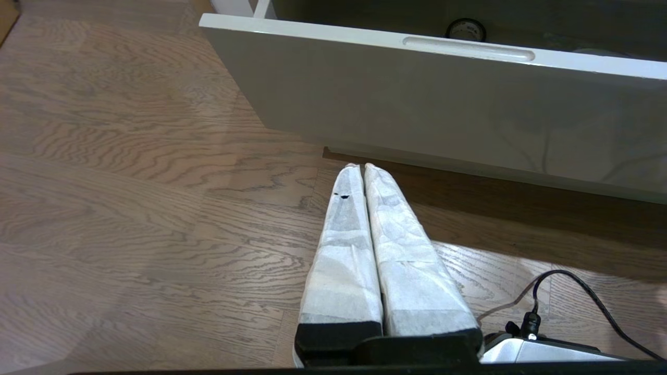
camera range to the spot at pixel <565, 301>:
0.798 meters.
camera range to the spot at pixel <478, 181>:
0.897 meters.
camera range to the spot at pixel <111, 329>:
0.881 meters.
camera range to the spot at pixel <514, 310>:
0.803 meters.
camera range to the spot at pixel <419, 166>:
0.924 meters.
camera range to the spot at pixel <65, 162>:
1.055 meters.
